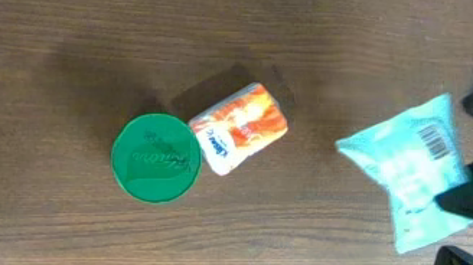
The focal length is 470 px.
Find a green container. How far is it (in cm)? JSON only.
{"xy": [155, 147], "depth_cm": 34.0}
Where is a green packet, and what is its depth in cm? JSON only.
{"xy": [405, 151], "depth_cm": 33.8}
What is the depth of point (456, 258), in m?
0.085
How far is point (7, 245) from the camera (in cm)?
40.1
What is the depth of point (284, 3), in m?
0.445
